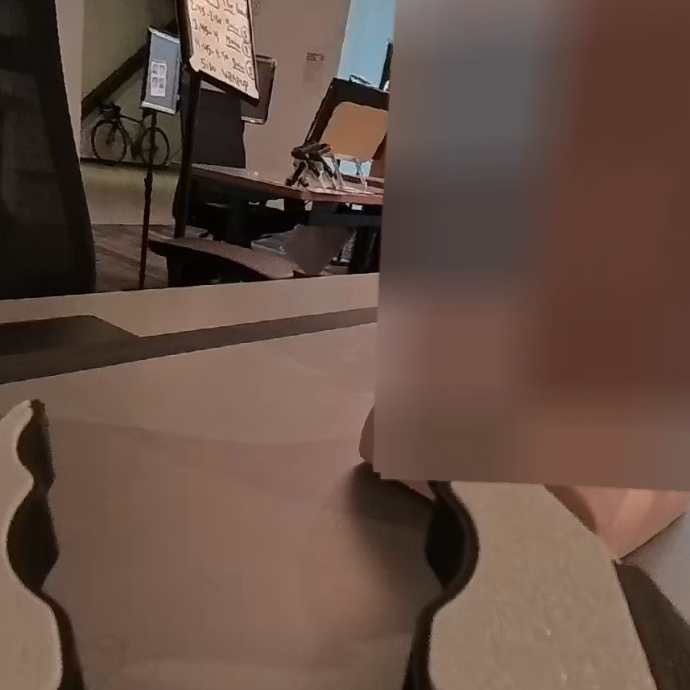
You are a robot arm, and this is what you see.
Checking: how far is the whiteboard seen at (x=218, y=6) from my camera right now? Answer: 1389 millimeters
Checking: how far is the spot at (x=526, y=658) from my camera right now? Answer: 74 millimeters
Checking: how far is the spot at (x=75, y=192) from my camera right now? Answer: 1043 millimeters
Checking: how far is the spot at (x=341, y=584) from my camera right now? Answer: 274 millimeters
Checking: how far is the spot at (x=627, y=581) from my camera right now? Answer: 89 millimeters
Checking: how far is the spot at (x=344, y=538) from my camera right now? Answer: 312 millimeters
